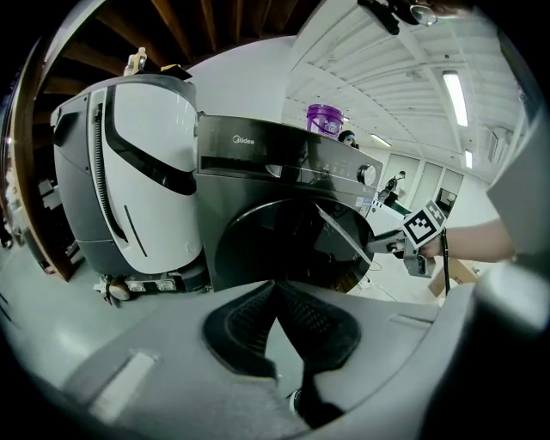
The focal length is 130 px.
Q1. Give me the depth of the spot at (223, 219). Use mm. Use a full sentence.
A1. The range from the camera to the spot at (223, 219) is 336 millimetres.

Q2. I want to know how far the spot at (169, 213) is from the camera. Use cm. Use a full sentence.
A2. The spot at (169, 213) has a depth from the camera of 42.6 centimetres.

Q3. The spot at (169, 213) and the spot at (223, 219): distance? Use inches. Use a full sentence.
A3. The distance of the spot at (169, 213) from the spot at (223, 219) is about 11.2 inches.

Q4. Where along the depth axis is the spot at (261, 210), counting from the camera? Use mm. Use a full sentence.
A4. The camera is separated from the spot at (261, 210) by 303 millimetres.

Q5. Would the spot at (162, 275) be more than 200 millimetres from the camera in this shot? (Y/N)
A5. Y

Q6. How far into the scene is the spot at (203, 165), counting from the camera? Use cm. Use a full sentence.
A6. The depth of the spot at (203, 165) is 26.2 centimetres.

